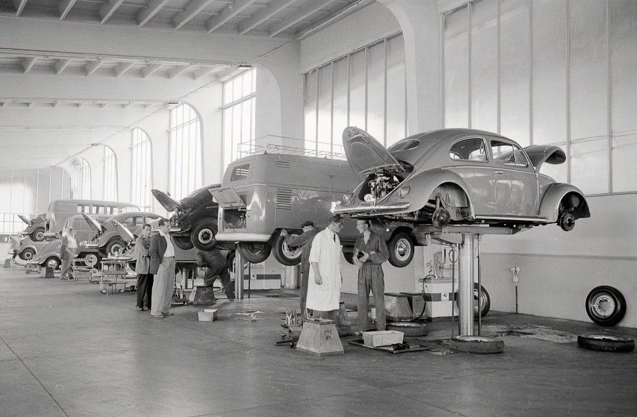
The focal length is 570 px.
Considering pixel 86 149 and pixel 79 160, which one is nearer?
pixel 86 149

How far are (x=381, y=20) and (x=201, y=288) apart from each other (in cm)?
1005

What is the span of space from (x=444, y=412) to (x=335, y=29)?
55.6 ft

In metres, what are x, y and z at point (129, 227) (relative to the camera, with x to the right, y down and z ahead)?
(-7.92, 0.80, 23.70)

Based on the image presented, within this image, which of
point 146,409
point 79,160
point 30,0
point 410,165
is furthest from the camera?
point 79,160

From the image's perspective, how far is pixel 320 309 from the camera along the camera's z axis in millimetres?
8297

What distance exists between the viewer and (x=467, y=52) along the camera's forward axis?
14.9m

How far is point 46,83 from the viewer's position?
23266 millimetres

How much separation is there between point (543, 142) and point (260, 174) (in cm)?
663

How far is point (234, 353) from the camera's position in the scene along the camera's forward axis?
7840 millimetres

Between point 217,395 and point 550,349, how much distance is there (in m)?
5.27

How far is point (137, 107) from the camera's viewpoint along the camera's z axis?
31.5 metres

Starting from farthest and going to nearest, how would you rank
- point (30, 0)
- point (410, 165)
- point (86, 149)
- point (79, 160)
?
point (79, 160) > point (86, 149) > point (30, 0) > point (410, 165)

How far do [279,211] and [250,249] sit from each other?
4.75 feet

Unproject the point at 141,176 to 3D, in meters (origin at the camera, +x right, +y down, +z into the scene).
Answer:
(-12.58, -2.30, 40.06)

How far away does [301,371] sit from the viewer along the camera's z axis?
21.9 feet

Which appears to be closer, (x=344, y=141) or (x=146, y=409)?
(x=146, y=409)

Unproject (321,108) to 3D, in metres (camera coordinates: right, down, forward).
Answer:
(0.11, -3.67, 20.75)

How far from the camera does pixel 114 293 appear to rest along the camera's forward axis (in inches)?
690

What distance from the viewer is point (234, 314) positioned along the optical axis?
12.2m

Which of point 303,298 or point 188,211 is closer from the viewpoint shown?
point 303,298

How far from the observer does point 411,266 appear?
16797mm

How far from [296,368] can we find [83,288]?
1451 cm
